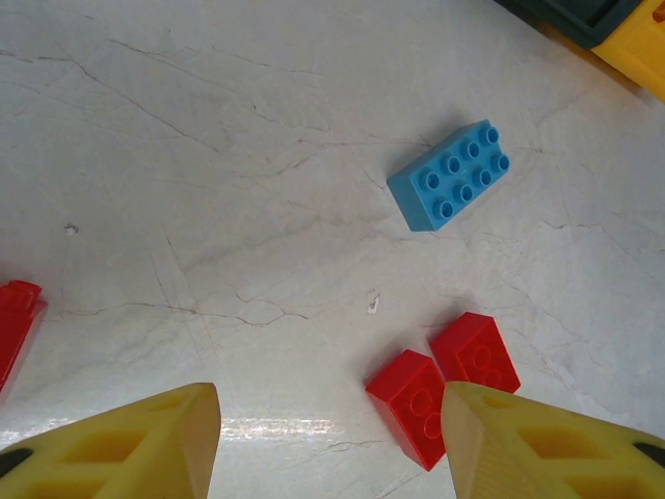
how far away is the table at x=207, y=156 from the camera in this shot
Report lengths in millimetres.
169 mm

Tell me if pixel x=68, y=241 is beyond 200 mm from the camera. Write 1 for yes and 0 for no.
0

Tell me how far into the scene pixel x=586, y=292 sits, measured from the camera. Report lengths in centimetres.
29.4 cm

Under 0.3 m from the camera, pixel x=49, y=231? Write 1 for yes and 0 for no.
1

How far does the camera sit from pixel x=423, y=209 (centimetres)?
19.9 cm

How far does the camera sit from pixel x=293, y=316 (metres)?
0.189 m

